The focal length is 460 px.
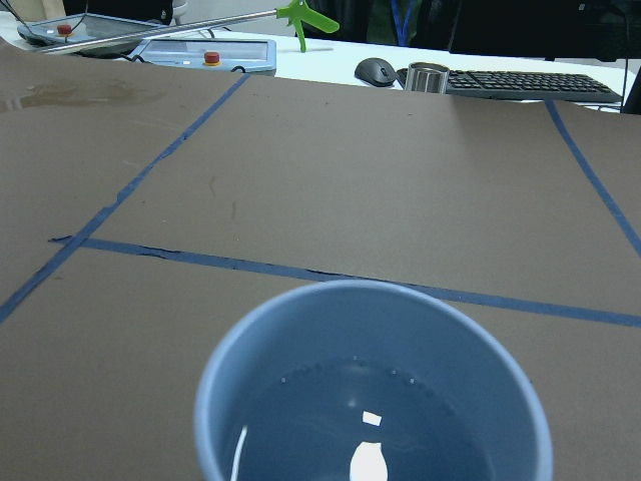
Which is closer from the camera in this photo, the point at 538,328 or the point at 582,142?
the point at 538,328

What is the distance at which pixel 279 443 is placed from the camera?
0.15 metres

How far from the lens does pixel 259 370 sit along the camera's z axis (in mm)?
140

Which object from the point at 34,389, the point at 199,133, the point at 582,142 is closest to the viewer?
the point at 34,389

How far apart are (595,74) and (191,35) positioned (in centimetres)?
94.3

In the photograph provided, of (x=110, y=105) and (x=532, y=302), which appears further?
(x=110, y=105)

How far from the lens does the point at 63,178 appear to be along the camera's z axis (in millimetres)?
386

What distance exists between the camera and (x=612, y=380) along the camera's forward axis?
0.25 meters

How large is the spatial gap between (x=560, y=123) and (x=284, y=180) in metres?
0.36

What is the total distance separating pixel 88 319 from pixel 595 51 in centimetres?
76.0

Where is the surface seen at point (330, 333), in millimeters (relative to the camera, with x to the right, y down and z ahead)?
(3, 30, 145)

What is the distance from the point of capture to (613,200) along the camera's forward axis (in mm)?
408

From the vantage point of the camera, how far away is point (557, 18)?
2.111 ft

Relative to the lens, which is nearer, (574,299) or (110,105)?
(574,299)

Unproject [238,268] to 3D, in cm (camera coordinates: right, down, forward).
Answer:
(-5.4, 1.9, 30.4)

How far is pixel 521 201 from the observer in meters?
0.40

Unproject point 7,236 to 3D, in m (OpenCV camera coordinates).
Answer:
(-0.216, -0.001, 0.318)

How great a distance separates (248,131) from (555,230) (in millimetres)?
306

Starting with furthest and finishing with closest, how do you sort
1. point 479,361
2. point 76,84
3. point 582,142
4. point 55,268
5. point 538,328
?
point 76,84
point 582,142
point 55,268
point 538,328
point 479,361

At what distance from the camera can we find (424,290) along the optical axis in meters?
0.30

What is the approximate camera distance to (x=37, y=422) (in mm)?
209

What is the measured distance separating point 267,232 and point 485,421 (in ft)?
0.77

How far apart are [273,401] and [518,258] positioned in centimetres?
24.2
